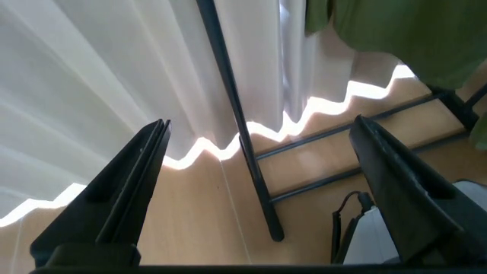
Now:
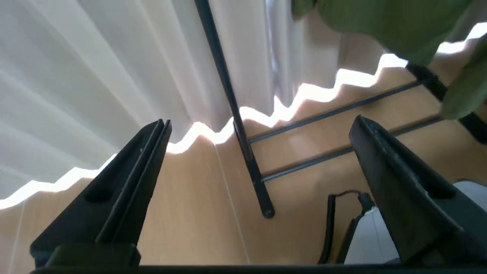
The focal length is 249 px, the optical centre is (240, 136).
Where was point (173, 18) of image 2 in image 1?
[178, 38]
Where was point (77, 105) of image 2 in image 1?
[76, 125]
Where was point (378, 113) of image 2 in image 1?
[392, 127]
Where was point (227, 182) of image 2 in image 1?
[233, 202]
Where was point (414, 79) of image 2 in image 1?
[428, 92]
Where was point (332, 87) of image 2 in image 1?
[342, 100]
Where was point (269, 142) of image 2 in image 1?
[277, 159]
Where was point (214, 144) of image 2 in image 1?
[220, 160]
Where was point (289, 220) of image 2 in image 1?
[299, 244]
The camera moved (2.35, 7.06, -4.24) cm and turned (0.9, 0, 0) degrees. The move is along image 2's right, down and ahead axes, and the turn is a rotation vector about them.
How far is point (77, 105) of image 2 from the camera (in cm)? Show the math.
Match in image 1: (76, 125)
Lens distortion: small
Corrected for the turn = (76, 125) rotated by (-0.9, 0, 0) degrees = (76, 129)
Parallax in y = 129 - 105 = 24 px
Pixels from centre = 129 - 136 = -7 px
Depth = (focal length * move down - pixels from centre * move ahead) / parallax = (249 * 7.06 - (-7) * (-4.24)) / 24 = (1757.94 - 29.68) / 24 = 1728.26 / 24 = 72.0 cm
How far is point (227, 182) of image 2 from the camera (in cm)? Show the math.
Match in image 1: (233, 202)
Lens distortion: small
Corrected for the turn = (233, 202) rotated by (-0.9, 0, 0) degrees = (233, 206)
Parallax in y = 206 - 182 = 24 px
Pixels from centre = 206 - 136 = 70 px
Depth = (focal length * move down - pixels from centre * move ahead) / parallax = (249 * 7.06 - 70 * (-4.24)) / 24 = (1757.94 - (-296.8)) / 24 = 2054.74 / 24 = 85.6 cm
